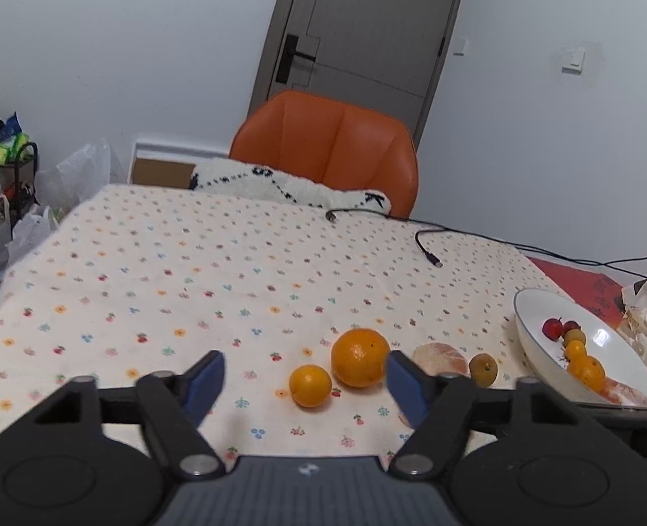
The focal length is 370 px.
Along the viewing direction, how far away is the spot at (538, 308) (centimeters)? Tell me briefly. About 36.8 cm from the camera.
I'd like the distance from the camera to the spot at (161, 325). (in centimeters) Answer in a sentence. Its depth is about 22.8 cm.
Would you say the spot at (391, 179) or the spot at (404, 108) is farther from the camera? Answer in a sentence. The farther one is the spot at (404, 108).
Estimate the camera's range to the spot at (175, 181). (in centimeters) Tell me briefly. Looks like 147.8 cm.
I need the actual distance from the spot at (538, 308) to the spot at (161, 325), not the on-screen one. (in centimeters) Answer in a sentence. It comes to 38.4 cm.
